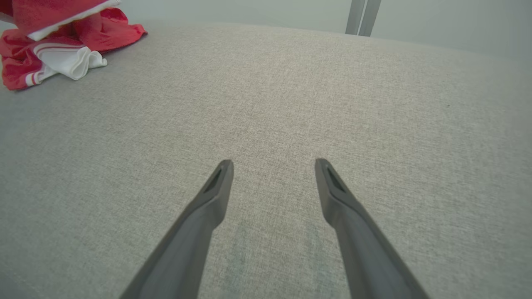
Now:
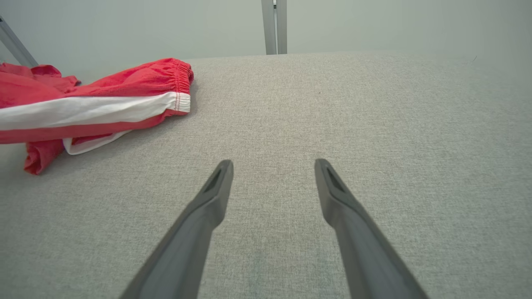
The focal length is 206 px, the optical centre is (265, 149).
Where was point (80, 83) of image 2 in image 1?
[145, 34]
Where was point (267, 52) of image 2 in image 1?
[347, 31]
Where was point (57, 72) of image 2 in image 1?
[124, 18]
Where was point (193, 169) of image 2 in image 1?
[277, 181]
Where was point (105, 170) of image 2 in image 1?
[169, 152]
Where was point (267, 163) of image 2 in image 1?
[380, 198]
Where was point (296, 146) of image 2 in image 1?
[423, 183]
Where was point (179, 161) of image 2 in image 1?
[259, 164]
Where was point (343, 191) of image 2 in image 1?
on the gripper
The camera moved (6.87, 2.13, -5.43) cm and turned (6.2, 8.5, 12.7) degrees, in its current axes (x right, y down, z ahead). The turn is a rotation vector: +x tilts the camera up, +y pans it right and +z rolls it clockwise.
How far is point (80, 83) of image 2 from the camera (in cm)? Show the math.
Same point in image 1: (145, 34)
Lens distortion: too large to triangulate
Depth ≈ 39.9 cm
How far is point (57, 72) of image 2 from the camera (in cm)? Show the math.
Same point in image 1: (124, 18)
Lens distortion: too large to triangulate
Depth ≈ 43.8 cm
